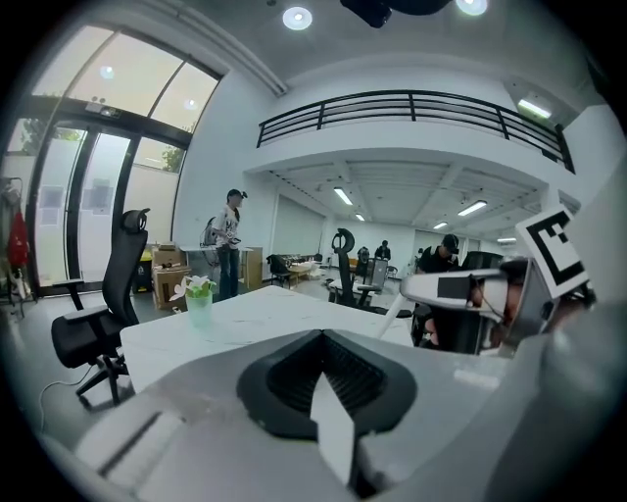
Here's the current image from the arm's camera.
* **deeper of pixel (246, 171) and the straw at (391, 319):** pixel (246, 171)
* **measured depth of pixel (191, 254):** 1.9m
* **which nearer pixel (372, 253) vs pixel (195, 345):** pixel (195, 345)
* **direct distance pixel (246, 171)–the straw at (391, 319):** 3.5m
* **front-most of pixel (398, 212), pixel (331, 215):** pixel (398, 212)
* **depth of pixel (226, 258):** 2.0m
